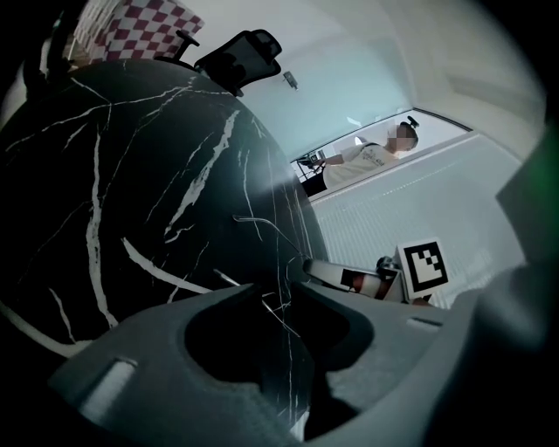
**Question:** Camera distance of the spot at column 325, row 123?
**Answer:** That's 1337 millimetres.

**Question:** What's the camera depth reading for the spot at column 347, row 168?
**Answer:** 934 millimetres or so.

**Question:** camera to the spot at column 199, row 269 distance pls
**Answer:** Somewhere near 103 millimetres.

**Question:** Am I right that the spot at column 246, row 141 is closer to the camera than the spot at column 200, row 127, or not? Return a boolean.
**Answer:** False

**Question:** For the log: distance between the spot at column 244, row 202 and the spot at column 246, row 141?
**Answer:** I get 173 millimetres.

**Question:** In this picture, how far from the camera is the spot at column 327, row 106?
**Answer:** Approximately 1183 millimetres.

**Question:** From the camera, how far is the spot at column 244, row 202?
**Answer:** Close to 193 millimetres.

